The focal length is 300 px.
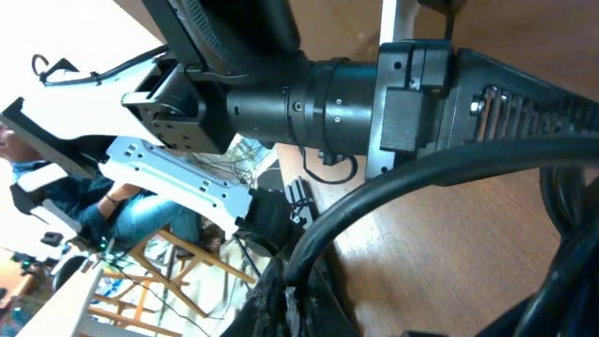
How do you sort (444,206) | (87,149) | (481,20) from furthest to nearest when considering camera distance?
(481,20), (444,206), (87,149)

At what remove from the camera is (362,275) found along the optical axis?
44.7cm

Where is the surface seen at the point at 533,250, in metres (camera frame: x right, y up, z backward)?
(0.252, -0.089, -0.320)

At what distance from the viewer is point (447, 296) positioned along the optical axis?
353mm

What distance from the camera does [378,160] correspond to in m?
0.138

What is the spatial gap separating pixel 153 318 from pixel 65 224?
141.4 cm

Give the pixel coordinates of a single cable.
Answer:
[422,178]

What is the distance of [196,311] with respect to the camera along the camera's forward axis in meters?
1.972

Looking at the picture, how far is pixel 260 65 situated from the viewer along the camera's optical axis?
16.1cm

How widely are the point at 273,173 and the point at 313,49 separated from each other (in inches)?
15.27

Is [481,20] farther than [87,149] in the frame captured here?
Yes

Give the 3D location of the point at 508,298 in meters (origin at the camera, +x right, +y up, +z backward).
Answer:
(0.220, -0.136, -0.312)

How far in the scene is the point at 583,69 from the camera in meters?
0.397

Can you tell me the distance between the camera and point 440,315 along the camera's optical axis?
0.347 m

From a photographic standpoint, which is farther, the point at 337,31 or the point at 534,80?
the point at 337,31

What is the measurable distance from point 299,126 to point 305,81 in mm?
26

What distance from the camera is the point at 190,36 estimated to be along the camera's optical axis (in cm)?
15.2

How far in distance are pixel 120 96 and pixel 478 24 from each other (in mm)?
651
